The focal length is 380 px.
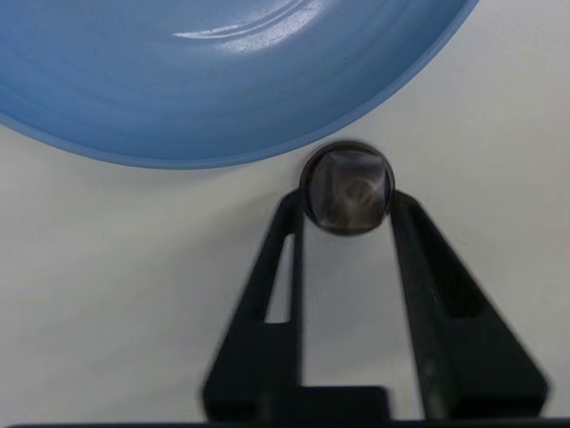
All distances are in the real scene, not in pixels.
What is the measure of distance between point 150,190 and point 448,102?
116 mm

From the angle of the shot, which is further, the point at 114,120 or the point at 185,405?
the point at 185,405

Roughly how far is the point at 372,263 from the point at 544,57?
9.9 cm

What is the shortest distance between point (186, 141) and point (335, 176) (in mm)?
49

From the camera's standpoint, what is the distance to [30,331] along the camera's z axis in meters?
0.171

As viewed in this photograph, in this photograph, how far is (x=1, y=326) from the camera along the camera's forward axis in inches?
6.73

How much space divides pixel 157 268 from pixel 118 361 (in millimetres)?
49

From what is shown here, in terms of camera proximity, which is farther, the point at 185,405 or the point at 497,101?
the point at 185,405

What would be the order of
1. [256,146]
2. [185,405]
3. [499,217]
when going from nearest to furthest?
[256,146], [499,217], [185,405]

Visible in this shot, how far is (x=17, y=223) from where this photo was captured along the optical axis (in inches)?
6.24

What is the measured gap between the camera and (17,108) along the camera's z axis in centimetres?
12.2

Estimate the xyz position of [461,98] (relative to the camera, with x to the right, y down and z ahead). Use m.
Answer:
(0.065, -0.042, 0.135)

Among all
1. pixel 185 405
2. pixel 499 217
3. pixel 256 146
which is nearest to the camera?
pixel 256 146

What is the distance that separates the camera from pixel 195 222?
154 mm

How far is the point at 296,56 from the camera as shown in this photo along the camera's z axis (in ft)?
0.414

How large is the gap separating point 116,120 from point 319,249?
8.4 cm

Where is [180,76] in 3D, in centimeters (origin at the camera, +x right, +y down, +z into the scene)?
(-3.5, -4.6, 13.2)

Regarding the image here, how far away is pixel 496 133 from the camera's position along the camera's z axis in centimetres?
13.7

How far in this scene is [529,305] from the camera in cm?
15.4

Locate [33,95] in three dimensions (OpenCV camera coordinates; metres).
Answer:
(-0.077, -0.036, 0.125)

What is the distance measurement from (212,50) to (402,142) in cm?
7.4

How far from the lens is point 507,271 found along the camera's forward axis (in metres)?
0.150

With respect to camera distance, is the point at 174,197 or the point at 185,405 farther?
the point at 185,405
